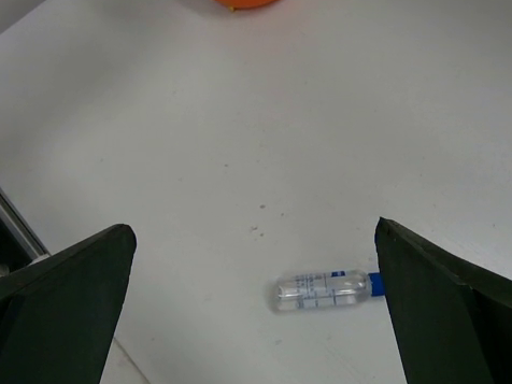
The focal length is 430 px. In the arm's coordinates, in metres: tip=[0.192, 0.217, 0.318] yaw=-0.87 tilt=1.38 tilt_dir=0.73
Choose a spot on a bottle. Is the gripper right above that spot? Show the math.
Bottle: at (344, 286)
Going straight down, the gripper lands at: (310, 343)
Gap right in the image ≈ 0.037 m
Gap up in the image ≈ 0.045 m
Image right, in the arm's axes = (cos(yaw), sin(yaw)) = (cos(-0.87), sin(-0.87)) = (0.645, -0.764)
Image up, in the arm's axes = (-sin(yaw), cos(yaw)) = (0.764, 0.645)
Move = gap right * image right + gap up * image up = 0.037 * (0.645, -0.764) + 0.045 * (0.764, 0.645) = (0.058, 0.001) m
Goal = tip + move = (0.192, 0.217) + (0.058, 0.001) = (0.250, 0.218) m
Distance to move = sqrt(0.058^2 + 0.001^2) = 0.058 m
Lined up (within 0.02 m)? 0.058 >= 0.02, so no
